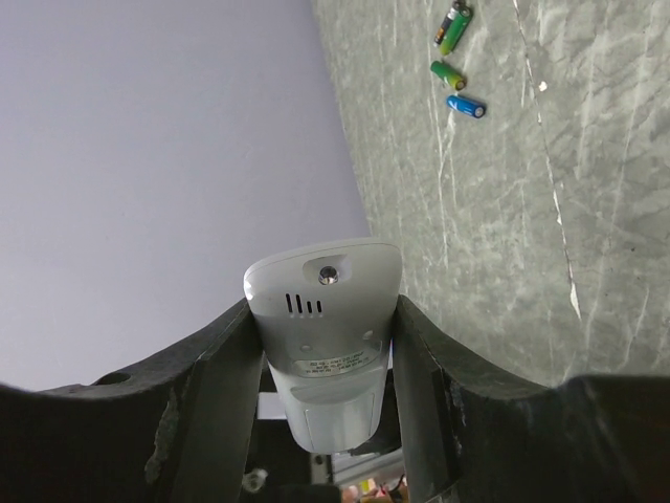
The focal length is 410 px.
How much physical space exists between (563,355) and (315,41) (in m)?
0.692

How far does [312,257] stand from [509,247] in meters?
0.266

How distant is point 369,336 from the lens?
128 millimetres

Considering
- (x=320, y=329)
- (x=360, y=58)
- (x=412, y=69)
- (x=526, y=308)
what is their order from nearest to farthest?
(x=320, y=329) → (x=526, y=308) → (x=412, y=69) → (x=360, y=58)

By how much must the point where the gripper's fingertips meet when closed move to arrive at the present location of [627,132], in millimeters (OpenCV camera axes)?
(148, -77, 54)

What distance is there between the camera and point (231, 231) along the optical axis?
76.0cm

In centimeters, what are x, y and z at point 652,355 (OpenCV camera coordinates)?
(17.1, 5.9, 22.5)

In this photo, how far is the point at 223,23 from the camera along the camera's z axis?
739mm

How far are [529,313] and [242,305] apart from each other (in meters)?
0.277

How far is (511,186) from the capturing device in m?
0.309

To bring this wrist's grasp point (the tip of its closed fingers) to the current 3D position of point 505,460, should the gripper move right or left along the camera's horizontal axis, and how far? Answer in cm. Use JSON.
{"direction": "right", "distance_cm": 2.4}

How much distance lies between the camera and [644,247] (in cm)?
21.2

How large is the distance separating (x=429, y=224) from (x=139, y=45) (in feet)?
2.011

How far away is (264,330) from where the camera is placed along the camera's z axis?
4.86 inches

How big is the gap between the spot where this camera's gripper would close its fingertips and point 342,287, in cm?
3.6

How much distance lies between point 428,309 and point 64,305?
62.8cm

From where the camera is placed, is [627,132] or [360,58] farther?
[360,58]

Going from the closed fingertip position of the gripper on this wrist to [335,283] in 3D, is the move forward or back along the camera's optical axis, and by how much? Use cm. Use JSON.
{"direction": "back", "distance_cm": 3.5}

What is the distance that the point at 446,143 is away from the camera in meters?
0.386

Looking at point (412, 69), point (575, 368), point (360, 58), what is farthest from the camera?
point (360, 58)

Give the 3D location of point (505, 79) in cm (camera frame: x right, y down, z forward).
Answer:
(11.2, -11.7, 28.1)

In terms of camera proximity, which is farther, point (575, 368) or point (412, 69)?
point (412, 69)

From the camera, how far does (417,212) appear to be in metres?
0.507

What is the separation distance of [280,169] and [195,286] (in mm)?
267

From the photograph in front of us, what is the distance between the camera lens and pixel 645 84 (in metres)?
0.188

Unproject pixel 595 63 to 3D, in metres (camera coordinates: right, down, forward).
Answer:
(0.131, -0.096, 0.210)
